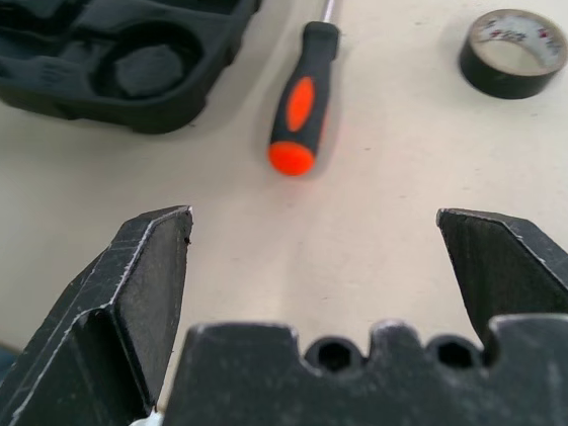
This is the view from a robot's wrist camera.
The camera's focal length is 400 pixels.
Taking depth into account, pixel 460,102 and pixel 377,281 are 113 millimetres apart.
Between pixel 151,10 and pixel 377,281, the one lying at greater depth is pixel 151,10.
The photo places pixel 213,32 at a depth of 204 millimetres.
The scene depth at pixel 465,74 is 222 millimetres.
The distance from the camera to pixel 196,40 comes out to 206 millimetres.
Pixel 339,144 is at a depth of 205 millimetres.
